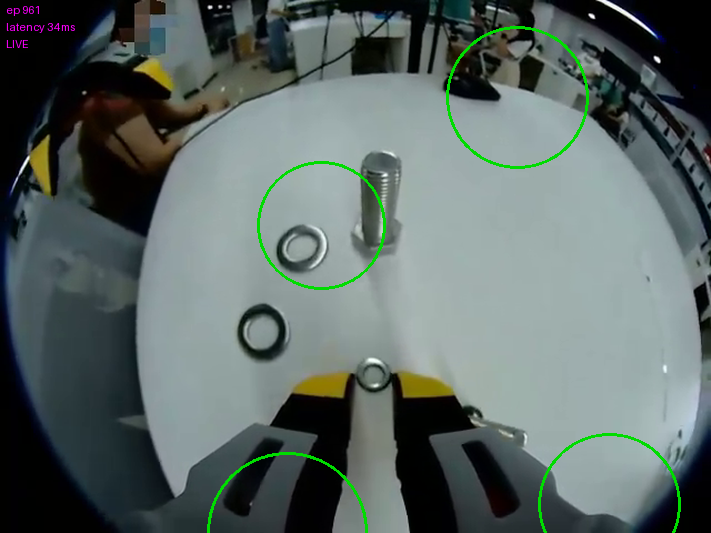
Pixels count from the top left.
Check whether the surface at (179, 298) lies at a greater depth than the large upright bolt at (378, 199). Yep
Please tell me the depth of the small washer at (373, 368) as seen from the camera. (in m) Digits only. 0.125
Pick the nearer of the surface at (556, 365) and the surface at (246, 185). surface at (556, 365)
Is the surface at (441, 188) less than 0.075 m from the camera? Nope
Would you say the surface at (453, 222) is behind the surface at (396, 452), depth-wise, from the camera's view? Yep
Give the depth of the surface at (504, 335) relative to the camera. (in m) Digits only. 0.129
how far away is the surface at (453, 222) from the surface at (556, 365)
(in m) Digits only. 0.135
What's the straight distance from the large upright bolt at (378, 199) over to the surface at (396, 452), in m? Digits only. 0.138
